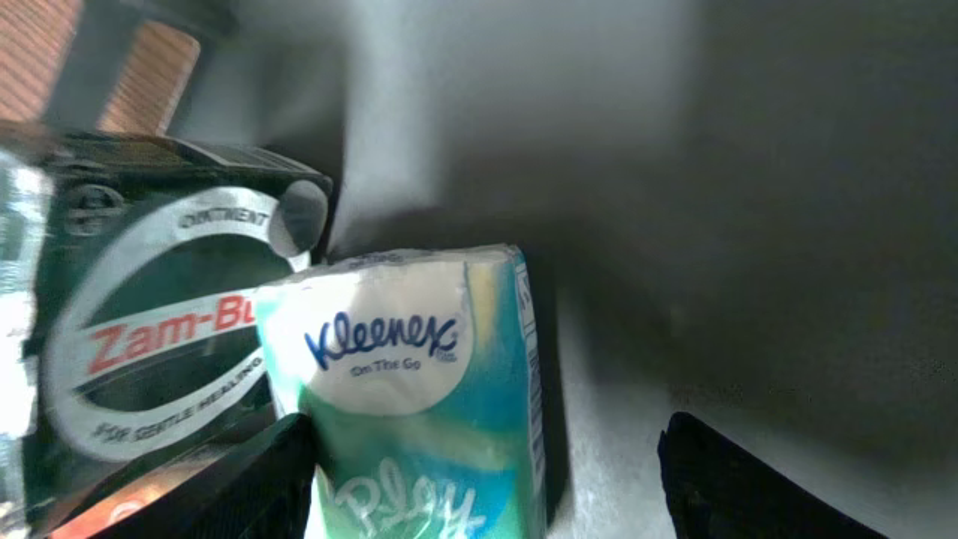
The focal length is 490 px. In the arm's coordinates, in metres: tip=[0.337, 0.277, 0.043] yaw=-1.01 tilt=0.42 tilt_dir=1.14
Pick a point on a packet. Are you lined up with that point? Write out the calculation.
Packet: pixel (397, 328)
Where the gripper would land: (478, 442)
Offset right in the picture ≈ -0.011 m
Offset up in the picture ≈ 0.024 m
Picture right, in the arm's axes = (cos(yaw), sin(yaw)) = (cos(-1.01), sin(-1.01)) = (0.532, -0.847)
Picture up, in the arm's axes = (-sin(yaw), cos(yaw)) = (0.847, 0.532)
Move = offset right · picture right + offset up · picture up = -0.011 · (0.532, -0.847) + 0.024 · (0.847, 0.532) = (0.014, 0.022) m
Goal = tip + move = (0.337, 0.277) + (0.014, 0.022) = (0.351, 0.299) m
Distance to move = √(0.014² + 0.022²) = 0.026 m
Lined up (within 0.02 m)? 0.026 ≥ 0.02, so no
